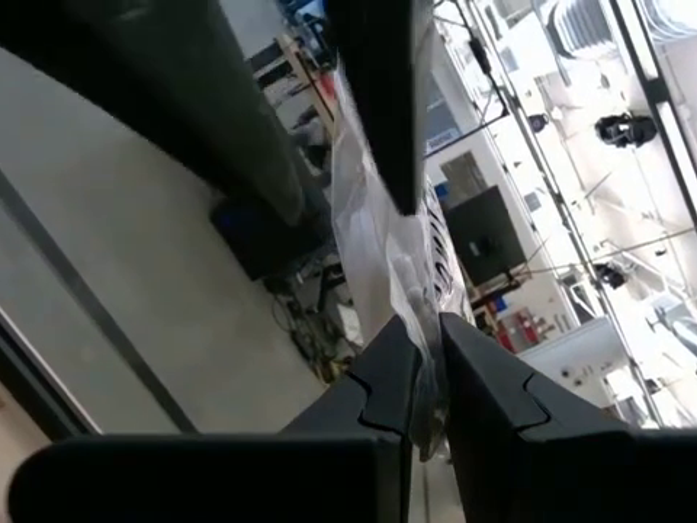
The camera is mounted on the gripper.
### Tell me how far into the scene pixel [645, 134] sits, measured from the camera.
Roughly 3.54 m.

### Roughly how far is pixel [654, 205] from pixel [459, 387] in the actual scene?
Roughly 4.59 m.

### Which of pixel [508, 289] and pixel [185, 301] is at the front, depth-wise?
Pixel [185, 301].

